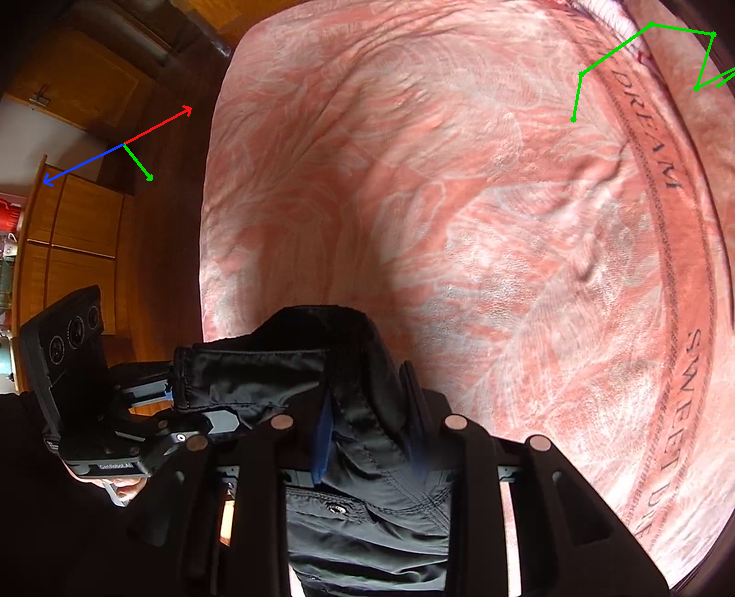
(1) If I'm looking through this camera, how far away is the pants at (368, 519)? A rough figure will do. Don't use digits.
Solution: thirteen centimetres
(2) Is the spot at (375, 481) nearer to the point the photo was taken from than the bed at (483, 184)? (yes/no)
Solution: yes
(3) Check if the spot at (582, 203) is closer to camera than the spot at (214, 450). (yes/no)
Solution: no
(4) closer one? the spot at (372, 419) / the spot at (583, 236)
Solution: the spot at (372, 419)
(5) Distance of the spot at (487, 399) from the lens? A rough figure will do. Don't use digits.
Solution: twenty-two centimetres
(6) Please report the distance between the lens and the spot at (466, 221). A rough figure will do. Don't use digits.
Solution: twenty-three centimetres
